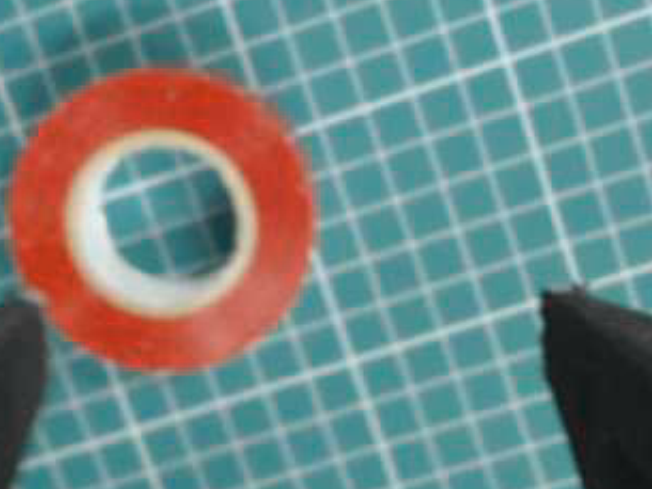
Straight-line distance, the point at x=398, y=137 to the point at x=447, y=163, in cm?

Around 1.1cm, point to point.

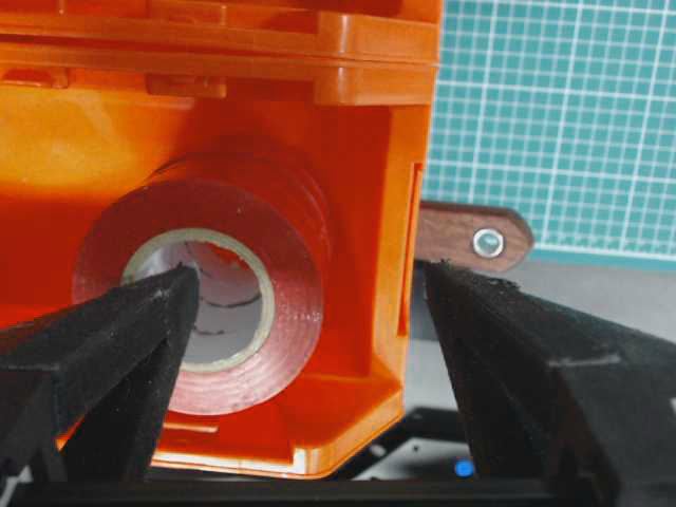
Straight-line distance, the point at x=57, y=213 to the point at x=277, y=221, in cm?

Around 10.8cm, point to point.

